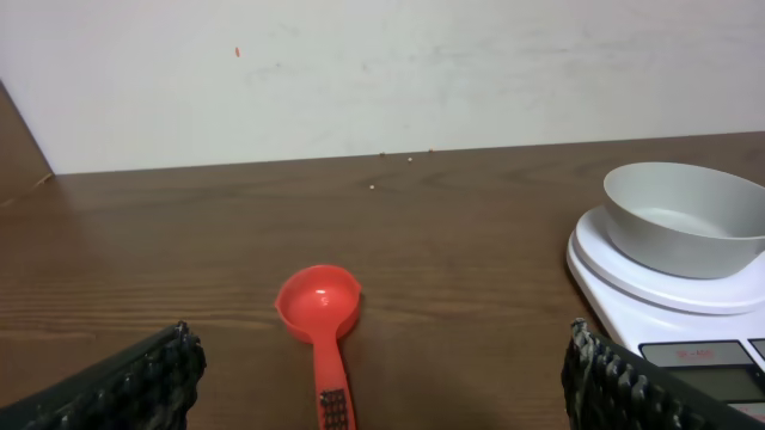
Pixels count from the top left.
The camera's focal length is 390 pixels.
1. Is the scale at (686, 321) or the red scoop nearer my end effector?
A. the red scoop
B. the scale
A
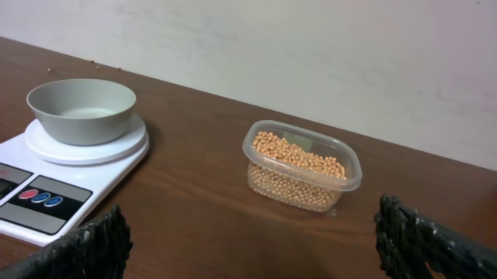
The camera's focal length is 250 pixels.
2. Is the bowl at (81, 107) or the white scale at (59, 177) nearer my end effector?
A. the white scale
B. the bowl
A
